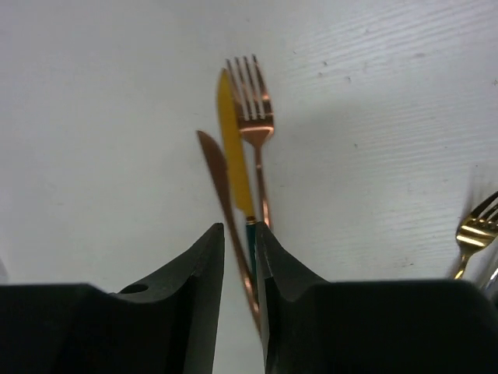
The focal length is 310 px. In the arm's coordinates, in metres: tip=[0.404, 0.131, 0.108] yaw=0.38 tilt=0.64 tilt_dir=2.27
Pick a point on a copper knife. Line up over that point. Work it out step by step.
Copper knife: at (215, 167)
Spot straight below the gripper: (270, 183)
Error right in the image ≈ -0.043 m
Error up in the image ≈ 0.011 m
Image right, in the arm's axes = (cos(yaw), sin(yaw)) = (cos(0.38), sin(0.38)) = (0.929, 0.371)
Image up, in the arm's axes = (-sin(yaw), cos(yaw)) = (-0.371, 0.929)
Move = error right × image right + error up × image up = -0.043 × (0.929, 0.371) + 0.011 × (-0.371, 0.929) = (-0.044, -0.006) m
Goal = tip + move = (0.404, 0.131) + (-0.044, -0.006) = (0.360, 0.125) m
Length of the move = √((-0.044)² + (-0.006)²) = 0.044 m
Lined up before the move (within 0.02 m)? 0.044 ≥ 0.02, so no
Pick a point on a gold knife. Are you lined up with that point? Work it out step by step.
Gold knife: at (234, 148)
Spot straight below the gripper: (270, 183)
Error right in the image ≈ -0.027 m
Error up in the image ≈ 0.026 m
Image right, in the arm's axes = (cos(yaw), sin(yaw)) = (cos(0.38), sin(0.38)) = (0.929, 0.371)
Image up, in the arm's axes = (-sin(yaw), cos(yaw)) = (-0.371, 0.929)
Move = error right × image right + error up × image up = -0.027 × (0.929, 0.371) + 0.026 × (-0.371, 0.929) = (-0.035, 0.014) m
Goal = tip + move = (0.404, 0.131) + (-0.035, 0.014) = (0.369, 0.145) m
Length of the move = √((-0.035)² + 0.014²) = 0.038 m
Lined up (within 0.02 m)? 0.038 ≥ 0.02, so no
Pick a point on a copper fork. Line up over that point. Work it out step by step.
Copper fork: at (250, 101)
Spot straight below the gripper: (270, 183)
Error right in the image ≈ -0.014 m
Error up in the image ≈ 0.059 m
Image right, in the arm's axes = (cos(yaw), sin(yaw)) = (cos(0.38), sin(0.38)) = (0.929, 0.371)
Image up, in the arm's axes = (-sin(yaw), cos(yaw)) = (-0.371, 0.929)
Move = error right × image right + error up × image up = -0.014 × (0.929, 0.371) + 0.059 × (-0.371, 0.929) = (-0.035, 0.050) m
Goal = tip + move = (0.404, 0.131) + (-0.035, 0.050) = (0.369, 0.181) m
Length of the move = √((-0.035)² + 0.050²) = 0.061 m
Lined up before the move (within 0.02 m)? 0.061 ≥ 0.02, so no
